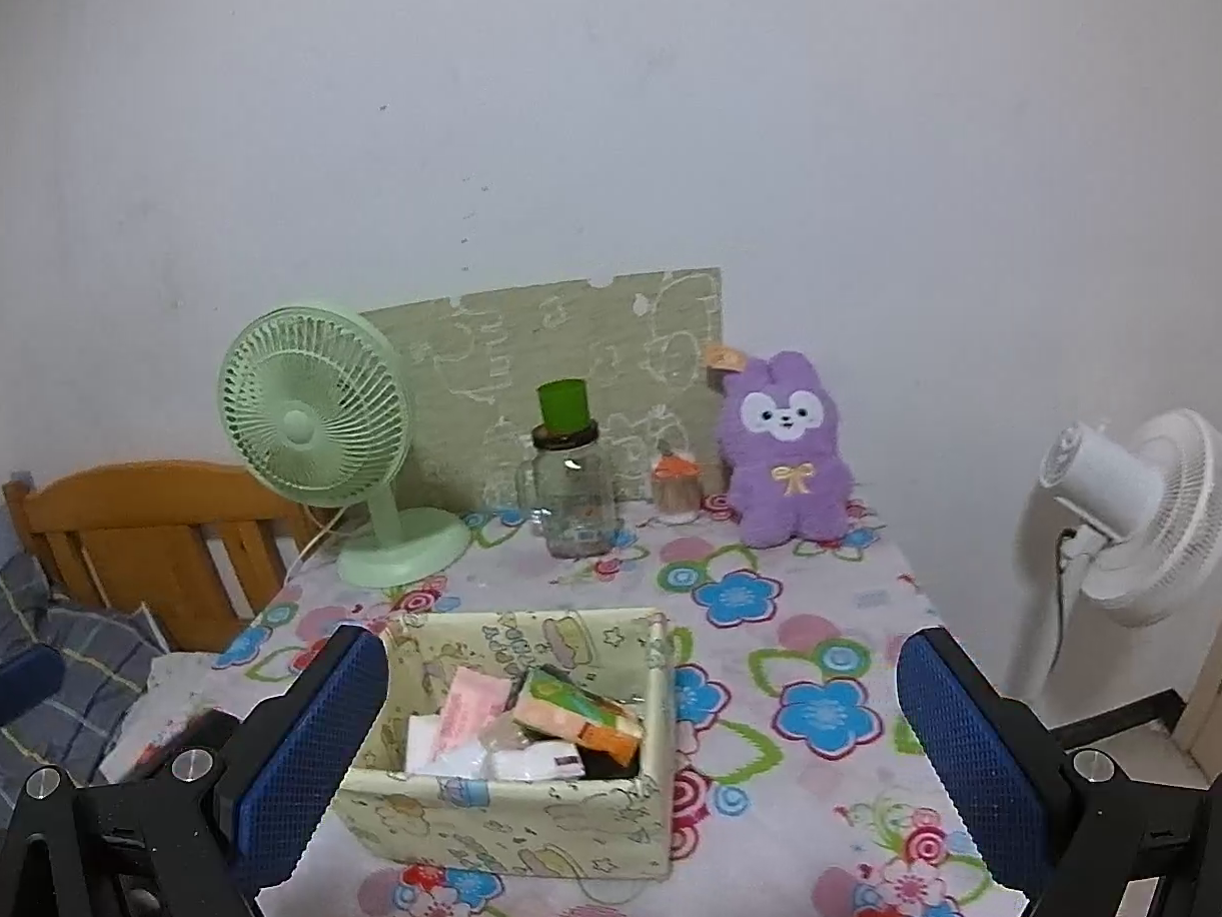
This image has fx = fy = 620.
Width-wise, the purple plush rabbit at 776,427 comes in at 12.4cm.
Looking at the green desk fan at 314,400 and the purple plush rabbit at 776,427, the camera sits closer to the green desk fan.
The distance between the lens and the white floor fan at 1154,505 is 56.0cm.
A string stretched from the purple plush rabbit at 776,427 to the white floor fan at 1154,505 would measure 50.1cm.
